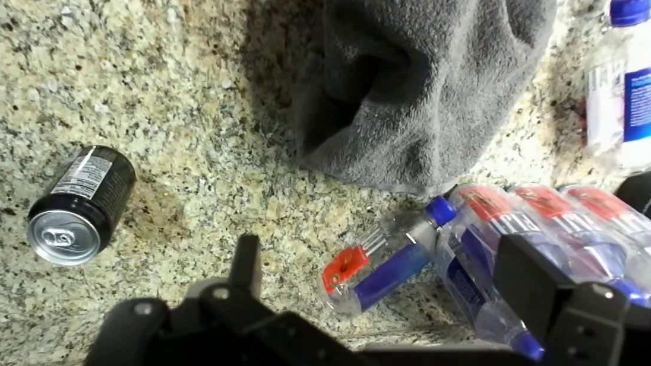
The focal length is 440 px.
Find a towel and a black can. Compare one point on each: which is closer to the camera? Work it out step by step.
Towel: at (433, 96), depth ≈ 31.9 cm
Black can: at (89, 191), depth ≈ 36.2 cm
Depths: 31.9 < 36.2
Closer: towel
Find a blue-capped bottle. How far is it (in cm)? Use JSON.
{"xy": [650, 96], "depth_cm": 40.6}
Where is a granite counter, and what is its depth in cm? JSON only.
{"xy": [202, 114], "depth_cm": 43.5}
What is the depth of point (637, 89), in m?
0.407
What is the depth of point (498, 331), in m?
0.420
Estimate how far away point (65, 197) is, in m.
0.347
